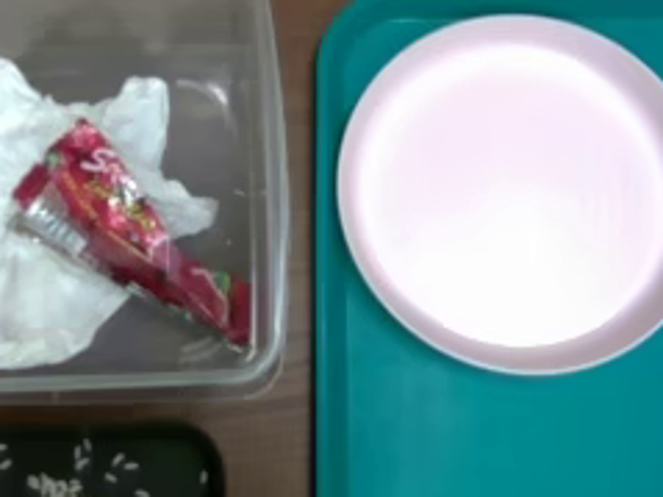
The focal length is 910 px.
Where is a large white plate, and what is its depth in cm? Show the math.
Position in the image: (528, 209)
Edge pixels: (525, 18), (525, 373)
Size in the image = 373 - 18 = 355 px
Real size: about 18.6 cm
Depth = focal length * real size / size in the image = 910 * 18.6 / 355 = 47.7 cm
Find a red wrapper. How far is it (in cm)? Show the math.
Position in the image: (90, 215)
Edge pixels: (42, 161), (206, 326)
Size in the image = sqrt((206 - 42)^2 + (326 - 161)^2) = 233 px
Real size: about 11.4 cm
Depth = focal length * real size / size in the image = 910 * 11.4 / 233 = 44.5 cm
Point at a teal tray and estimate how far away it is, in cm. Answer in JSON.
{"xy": [495, 478], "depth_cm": 44.4}
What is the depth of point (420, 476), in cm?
44.5
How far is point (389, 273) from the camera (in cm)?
46.2
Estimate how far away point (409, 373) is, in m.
0.46
